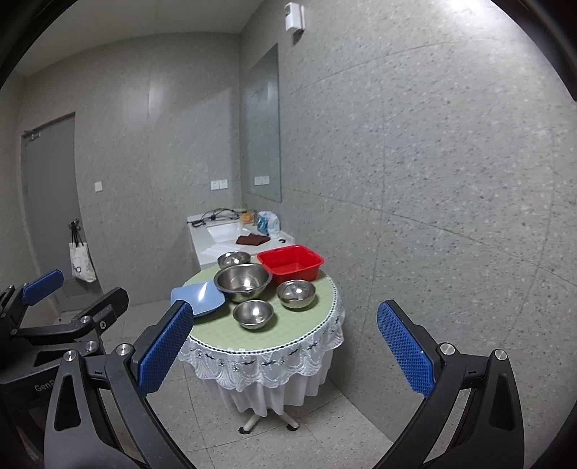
Along the camera's viewing axis, the shiny steel bowl near <295, 293> is 703 mm out.
Comparing the blue plate and the red plastic basin, the more distant object is the red plastic basin.
A straight line from the blue plate near <203, 297> to the shiny steel bowl near <295, 293> would be 309 mm long.
The real-world width of the shiny steel bowl near <295, 293> is close to 121 mm.
